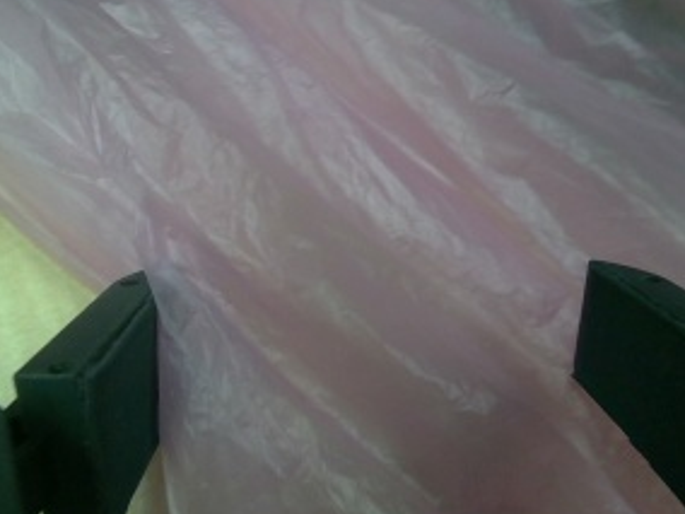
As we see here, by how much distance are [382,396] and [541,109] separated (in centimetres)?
8.6

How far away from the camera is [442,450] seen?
0.295ft

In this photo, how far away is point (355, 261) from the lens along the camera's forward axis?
99 millimetres

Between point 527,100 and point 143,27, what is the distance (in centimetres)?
9.9

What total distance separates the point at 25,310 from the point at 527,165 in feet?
0.36

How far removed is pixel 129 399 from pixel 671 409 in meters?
0.07

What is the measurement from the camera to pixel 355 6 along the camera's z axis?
136 millimetres

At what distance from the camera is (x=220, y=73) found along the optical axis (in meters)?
0.12

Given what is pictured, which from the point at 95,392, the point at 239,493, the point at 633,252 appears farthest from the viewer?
the point at 633,252

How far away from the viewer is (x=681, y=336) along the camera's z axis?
0.07 m

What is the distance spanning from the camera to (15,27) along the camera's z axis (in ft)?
0.41

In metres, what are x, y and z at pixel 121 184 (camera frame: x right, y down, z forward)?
(-0.045, -0.015, 0.106)

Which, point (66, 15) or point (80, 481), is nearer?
point (80, 481)

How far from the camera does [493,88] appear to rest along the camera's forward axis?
0.436 ft

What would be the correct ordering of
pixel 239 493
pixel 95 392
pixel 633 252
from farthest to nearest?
pixel 633 252 → pixel 239 493 → pixel 95 392

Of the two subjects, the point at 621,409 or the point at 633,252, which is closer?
the point at 621,409

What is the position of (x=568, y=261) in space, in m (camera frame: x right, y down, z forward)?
(0.047, 0.001, 0.110)

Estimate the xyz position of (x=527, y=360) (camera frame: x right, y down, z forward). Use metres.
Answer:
(0.034, 0.019, 0.096)

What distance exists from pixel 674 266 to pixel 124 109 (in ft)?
0.42

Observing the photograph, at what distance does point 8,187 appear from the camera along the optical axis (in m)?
0.11

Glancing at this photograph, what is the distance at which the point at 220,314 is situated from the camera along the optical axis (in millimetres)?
95

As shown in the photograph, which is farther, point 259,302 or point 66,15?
point 66,15

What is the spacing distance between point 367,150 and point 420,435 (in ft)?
0.20
